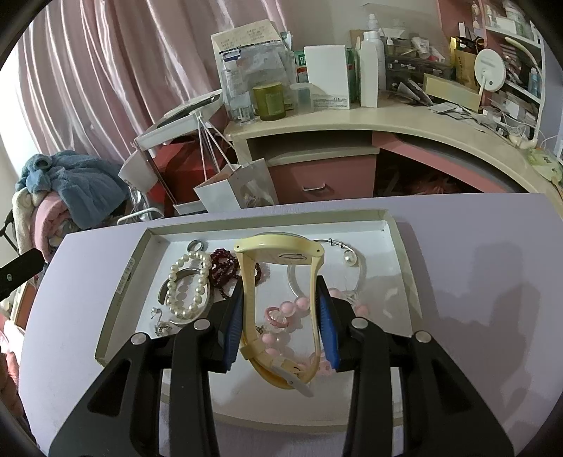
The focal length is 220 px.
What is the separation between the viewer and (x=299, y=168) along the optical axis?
584 millimetres

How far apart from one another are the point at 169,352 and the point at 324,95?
620 mm

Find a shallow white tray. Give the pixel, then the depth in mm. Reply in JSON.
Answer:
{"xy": [267, 220], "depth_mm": 232}

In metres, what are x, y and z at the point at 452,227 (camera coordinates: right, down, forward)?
(0.201, -0.002, 0.197)

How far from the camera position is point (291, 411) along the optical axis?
0.392 feet

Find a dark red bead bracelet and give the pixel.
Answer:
(221, 264)

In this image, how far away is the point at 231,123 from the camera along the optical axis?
54.3 cm

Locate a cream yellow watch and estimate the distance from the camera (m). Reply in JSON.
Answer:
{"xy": [278, 246], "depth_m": 0.106}

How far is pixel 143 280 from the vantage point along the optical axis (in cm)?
22.7

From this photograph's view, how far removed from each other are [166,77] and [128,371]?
1000 millimetres

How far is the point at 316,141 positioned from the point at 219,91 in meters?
0.42

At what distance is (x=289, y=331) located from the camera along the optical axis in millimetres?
165

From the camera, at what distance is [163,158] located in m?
0.60

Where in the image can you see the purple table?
[475,264]

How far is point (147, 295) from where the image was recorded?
0.705ft

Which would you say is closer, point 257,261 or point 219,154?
point 257,261

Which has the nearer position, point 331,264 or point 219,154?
point 331,264

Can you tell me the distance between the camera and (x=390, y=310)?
0.16m

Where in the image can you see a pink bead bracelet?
(299, 306)

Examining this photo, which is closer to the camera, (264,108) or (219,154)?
(264,108)

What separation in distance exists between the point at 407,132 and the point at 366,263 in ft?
1.35

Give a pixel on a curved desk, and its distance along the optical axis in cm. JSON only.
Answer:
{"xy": [352, 120], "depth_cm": 46.6}

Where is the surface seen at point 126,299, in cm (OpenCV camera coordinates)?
(-18.4, 8.5, 20.1)
